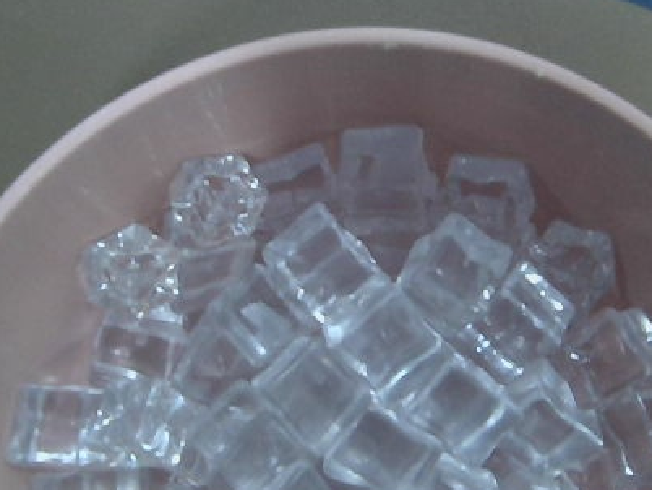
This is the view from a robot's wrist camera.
Roughly how far is point x=328, y=365 from point x=167, y=65 in the actual scene? Tell me briefly.
Answer: Looks like 11.9 cm.
So how far away from us is point x=167, y=65 in this picture? Tell me briefly.
Answer: About 24.8 cm.
How far apart are point x=300, y=398 and point x=169, y=453 in real space, point to point? Tell me briefly.
Answer: They're about 3.6 cm apart.
Could you estimate how far point x=328, y=365 is from the camera? Tell me briefly.
Answer: Roughly 19.2 cm.
So is point x=621, y=236 further from the camera than 30 cm, would you say? Reply YES or NO.
Answer: NO
Compute the norm of the vector from point x=102, y=312 to point x=621, y=236. Tell me briefly.
Answer: Roughly 14.0 cm.
Depth estimate for point x=573, y=221, please. Tell me briefly.
Answer: It's about 20.6 cm away.
How far back from the lens is point x=300, y=398? Tell me briefly.
Answer: The camera is 19.2 cm from point x=300, y=398.
